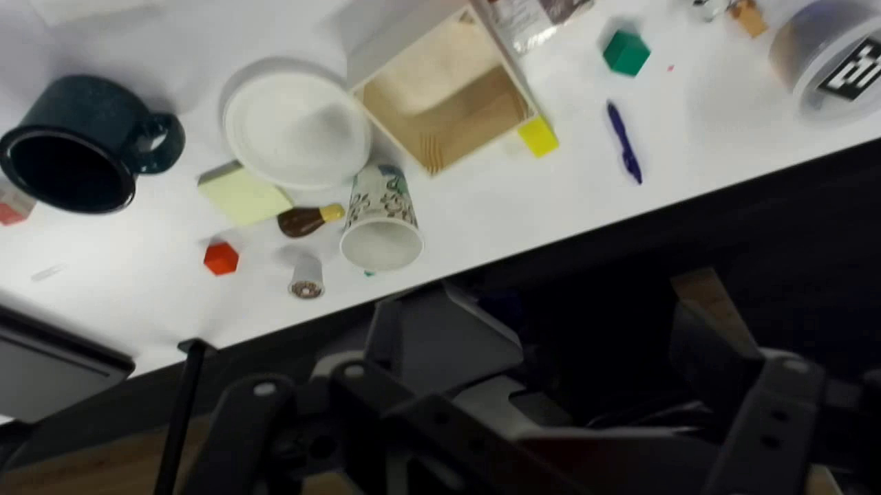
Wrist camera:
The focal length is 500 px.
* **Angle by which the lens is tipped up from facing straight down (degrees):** 51°
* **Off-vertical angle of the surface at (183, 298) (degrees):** 90°
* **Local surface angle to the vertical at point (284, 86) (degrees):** 79°
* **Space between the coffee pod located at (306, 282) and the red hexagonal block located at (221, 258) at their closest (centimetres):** 7.1 cm
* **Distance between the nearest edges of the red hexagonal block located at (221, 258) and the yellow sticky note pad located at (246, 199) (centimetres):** 5.4 cm
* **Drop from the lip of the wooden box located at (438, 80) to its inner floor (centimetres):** 5.8 cm
